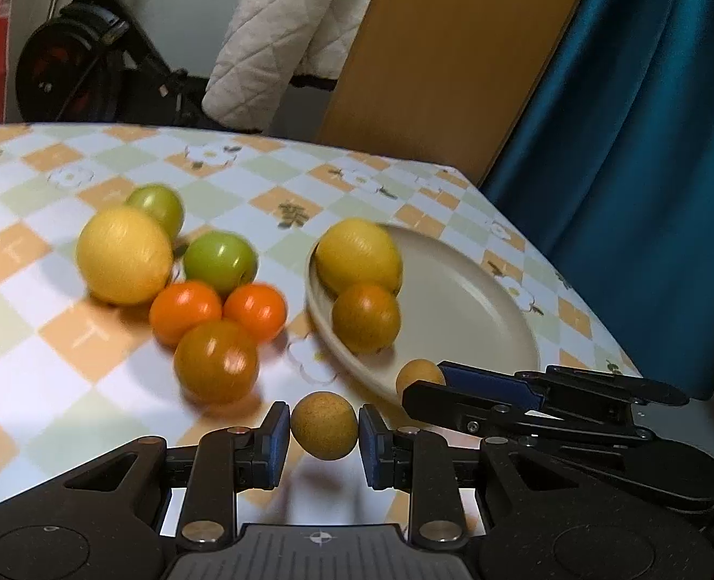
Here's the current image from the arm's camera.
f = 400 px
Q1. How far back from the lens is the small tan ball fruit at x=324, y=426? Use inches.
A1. 5.4 inches

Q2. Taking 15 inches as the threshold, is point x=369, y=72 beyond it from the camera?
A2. Yes

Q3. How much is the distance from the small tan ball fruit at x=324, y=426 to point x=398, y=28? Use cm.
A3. 64.3 centimeters

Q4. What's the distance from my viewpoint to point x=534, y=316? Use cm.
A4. 39.6 centimeters

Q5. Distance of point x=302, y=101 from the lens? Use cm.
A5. 107.8 centimeters

